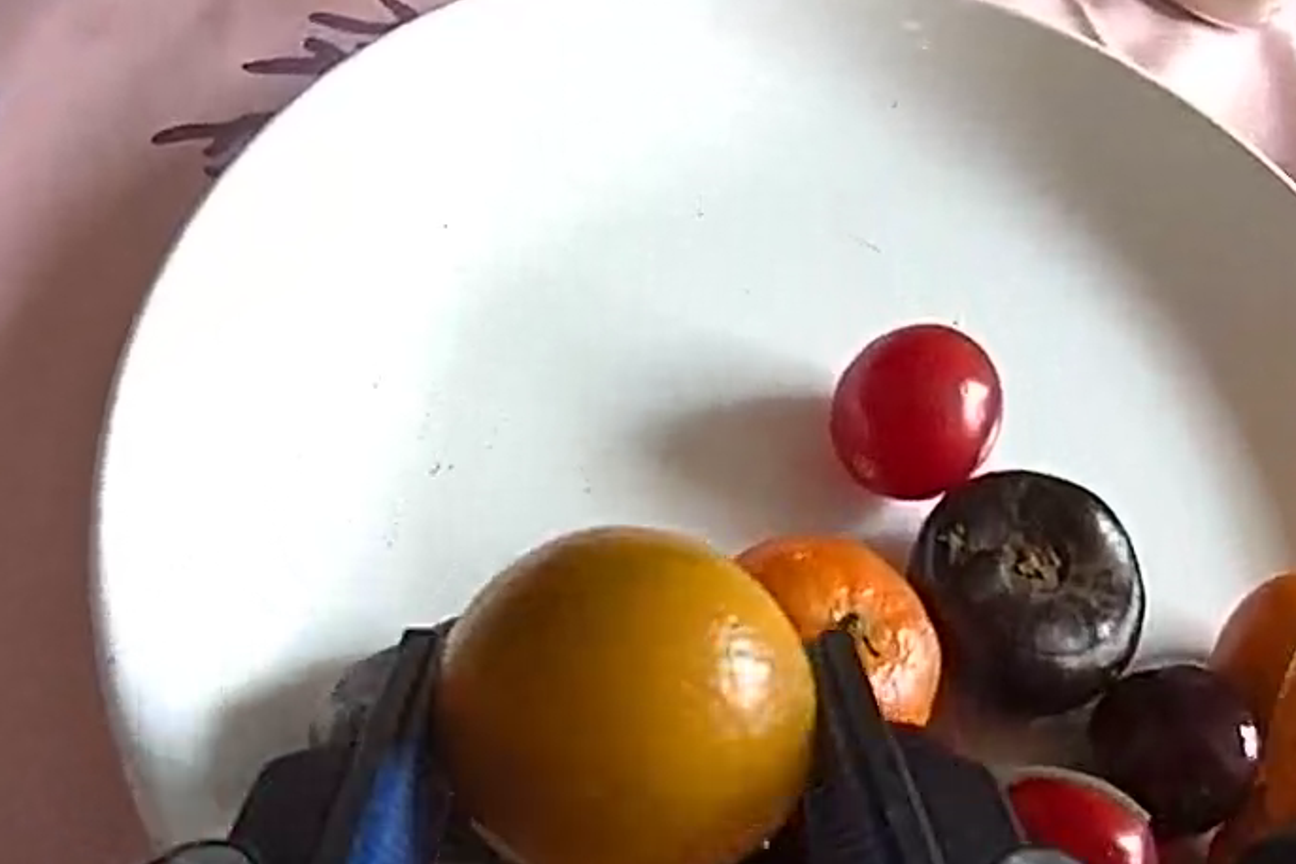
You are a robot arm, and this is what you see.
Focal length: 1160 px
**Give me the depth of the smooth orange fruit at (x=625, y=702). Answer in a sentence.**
The depth of the smooth orange fruit at (x=625, y=702) is 9.7 cm.

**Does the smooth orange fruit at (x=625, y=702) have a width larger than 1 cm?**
Yes

